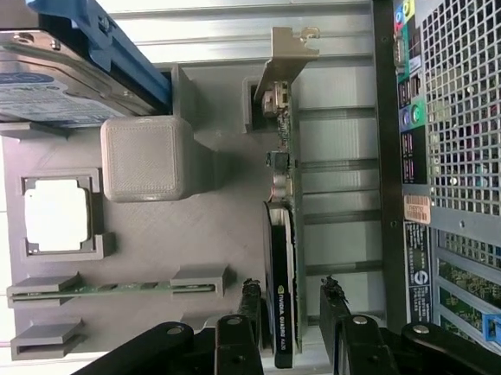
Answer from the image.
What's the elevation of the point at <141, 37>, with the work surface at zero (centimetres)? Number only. 0.0
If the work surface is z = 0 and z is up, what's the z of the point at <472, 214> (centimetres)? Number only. 9.9
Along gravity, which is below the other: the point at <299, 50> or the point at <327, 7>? point at <327, 7>
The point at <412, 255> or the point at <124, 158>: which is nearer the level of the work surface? point at <412, 255>
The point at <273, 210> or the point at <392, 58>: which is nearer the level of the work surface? point at <392, 58>
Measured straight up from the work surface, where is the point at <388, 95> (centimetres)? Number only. 2.0
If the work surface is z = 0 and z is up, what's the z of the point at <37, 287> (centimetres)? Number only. 2.3
